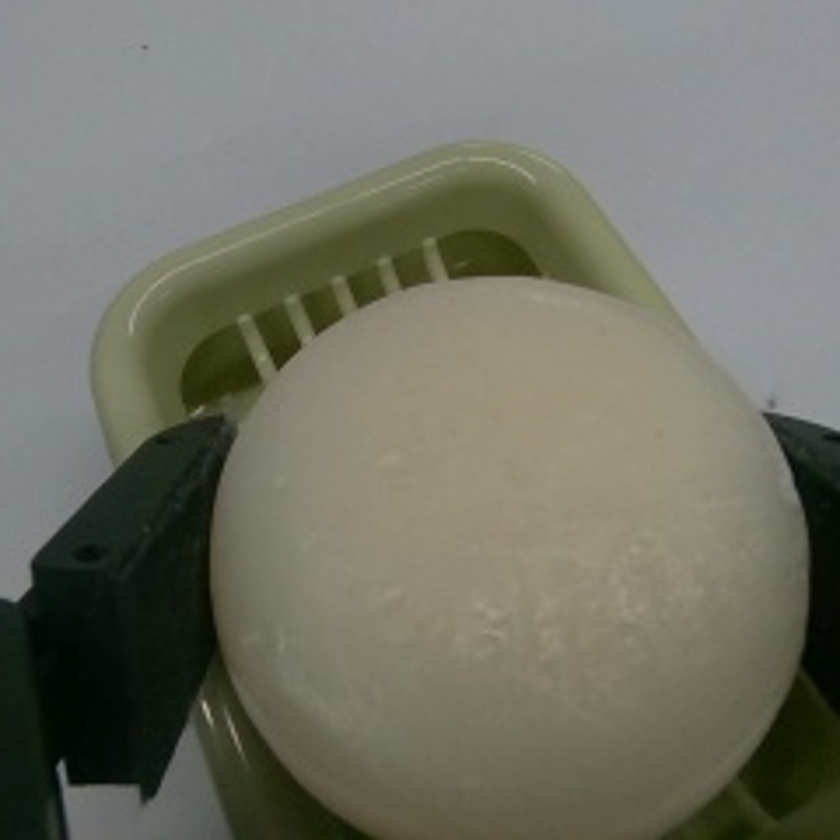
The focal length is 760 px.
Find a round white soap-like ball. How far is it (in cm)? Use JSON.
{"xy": [509, 530], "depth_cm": 7.1}
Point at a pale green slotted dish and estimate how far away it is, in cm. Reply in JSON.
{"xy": [477, 211], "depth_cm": 13.1}
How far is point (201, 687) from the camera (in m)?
0.082
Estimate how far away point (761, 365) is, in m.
0.145
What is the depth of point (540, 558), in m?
0.070
